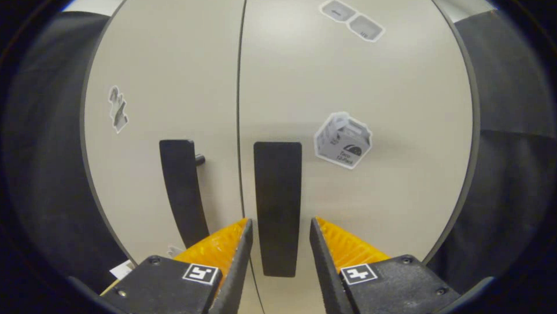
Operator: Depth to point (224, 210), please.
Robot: 0.163 metres
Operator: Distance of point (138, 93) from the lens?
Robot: 0.138 metres
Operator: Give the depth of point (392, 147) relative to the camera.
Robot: 0.130 metres
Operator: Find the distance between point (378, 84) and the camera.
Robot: 0.117 metres
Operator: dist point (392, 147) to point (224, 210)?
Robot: 0.161 metres
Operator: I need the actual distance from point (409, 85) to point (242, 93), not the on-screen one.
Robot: 0.137 metres
